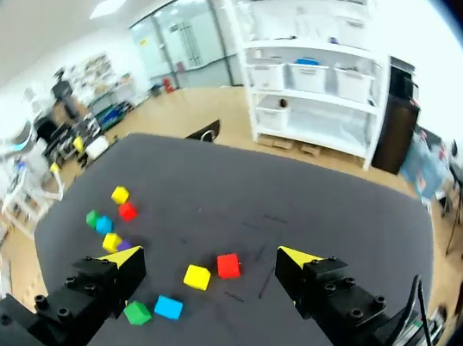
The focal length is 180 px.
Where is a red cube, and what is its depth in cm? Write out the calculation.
Location: (228, 265)
Edge pixels: (217, 267), (240, 265)
Size in pixels = sqrt((240 - 217)^2 + (267 - 265)^2) = 23 px
True size ≈ 3.4 cm
Depth = focal length * true size / size in pixels = 180 * 3.4 / 23 = 26.6 cm
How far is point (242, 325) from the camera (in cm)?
20.8
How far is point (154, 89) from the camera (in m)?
4.359
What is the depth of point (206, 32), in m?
2.751
